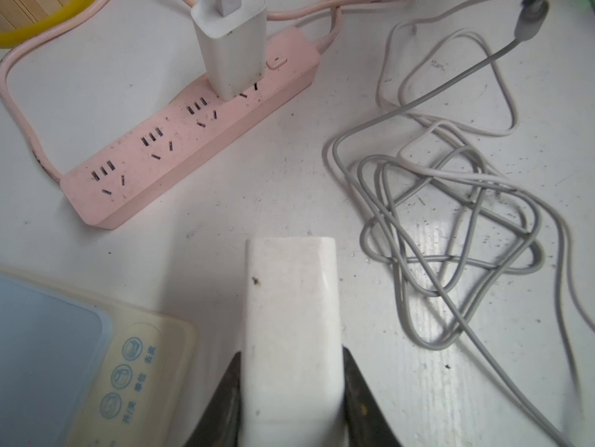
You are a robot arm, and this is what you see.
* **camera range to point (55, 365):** 6 in.
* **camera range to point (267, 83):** 8 in.
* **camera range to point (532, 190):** 9 in.
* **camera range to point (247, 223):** 8 in.
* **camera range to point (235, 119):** 8 in.
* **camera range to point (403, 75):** 10 in.
